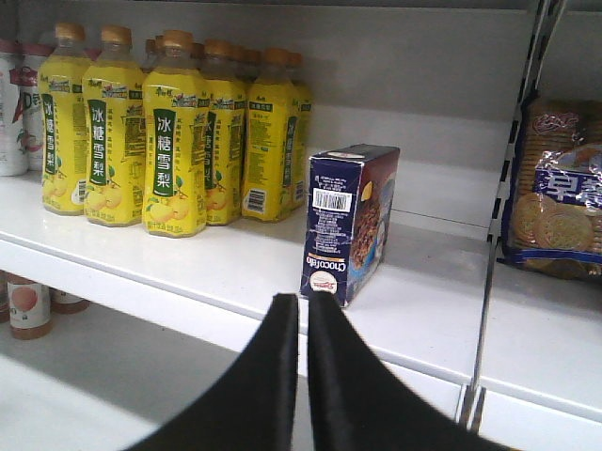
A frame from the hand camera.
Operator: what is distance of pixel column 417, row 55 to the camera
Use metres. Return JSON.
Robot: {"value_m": 0.596}
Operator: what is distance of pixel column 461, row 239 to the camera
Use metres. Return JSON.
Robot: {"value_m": 0.610}
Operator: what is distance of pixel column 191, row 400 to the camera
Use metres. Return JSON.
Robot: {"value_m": 0.708}
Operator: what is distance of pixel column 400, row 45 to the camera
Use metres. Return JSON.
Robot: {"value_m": 0.601}
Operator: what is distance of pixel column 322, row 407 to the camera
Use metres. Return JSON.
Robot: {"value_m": 0.087}
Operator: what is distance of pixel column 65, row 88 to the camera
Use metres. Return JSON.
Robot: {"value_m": 0.514}
